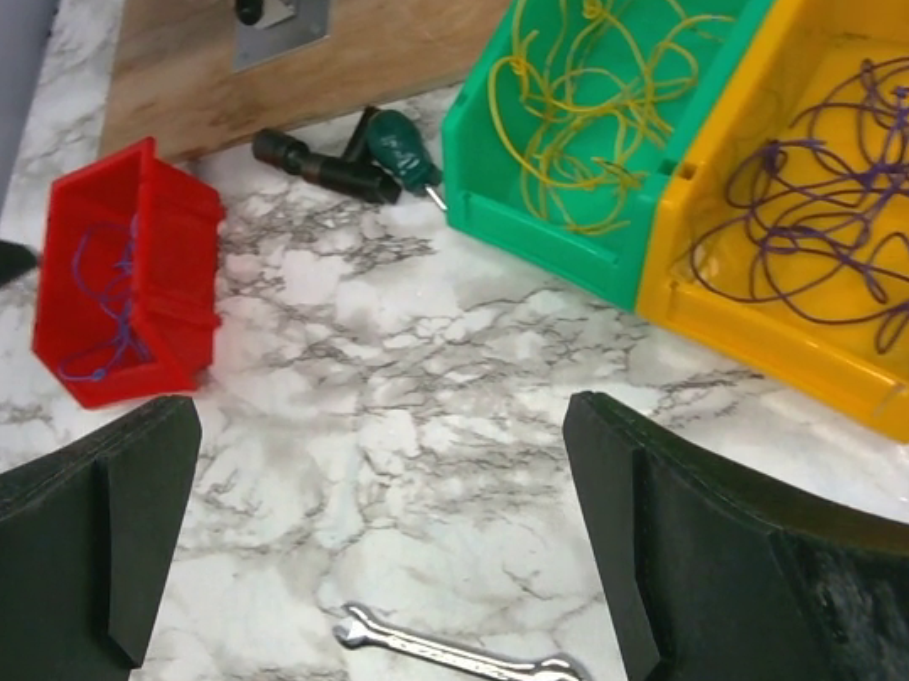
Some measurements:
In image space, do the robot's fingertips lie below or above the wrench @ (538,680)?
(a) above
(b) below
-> a
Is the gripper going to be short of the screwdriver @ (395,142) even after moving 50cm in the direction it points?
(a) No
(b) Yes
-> a
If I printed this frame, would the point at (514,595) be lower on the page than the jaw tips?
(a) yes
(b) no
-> a
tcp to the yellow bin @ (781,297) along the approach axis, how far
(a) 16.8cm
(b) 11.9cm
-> b
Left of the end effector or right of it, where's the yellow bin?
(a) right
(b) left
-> a
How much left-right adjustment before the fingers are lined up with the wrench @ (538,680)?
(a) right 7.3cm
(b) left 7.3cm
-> a
